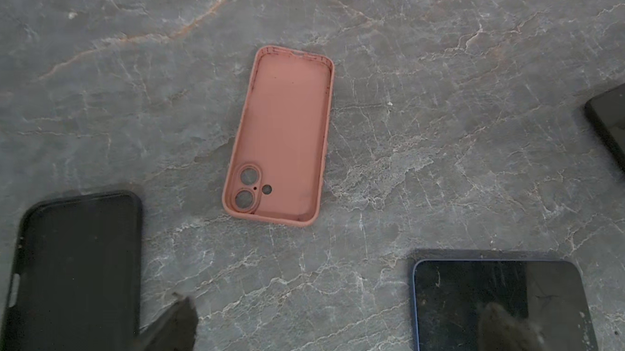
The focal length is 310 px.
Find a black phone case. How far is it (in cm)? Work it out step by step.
Location: (73, 296)
Endpoints: (7, 298), (138, 319)
Size in the image = √((138 - 7)² + (319 - 298)²) = 133 px
Real size ≈ 8.4 cm
Depth = focal length · real size / size in the image = 310 · 8.4 / 133 = 19.6 cm
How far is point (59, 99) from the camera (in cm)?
25.8
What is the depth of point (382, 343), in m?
0.23
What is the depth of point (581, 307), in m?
0.25
